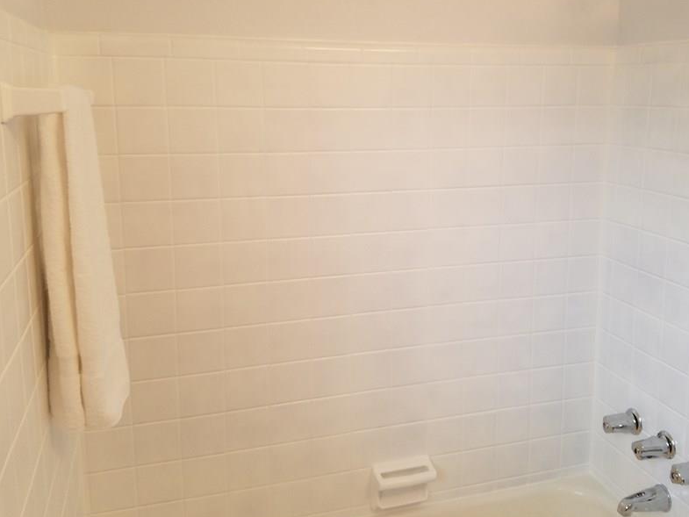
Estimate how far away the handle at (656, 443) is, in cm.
179.3
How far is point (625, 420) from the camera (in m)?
1.887
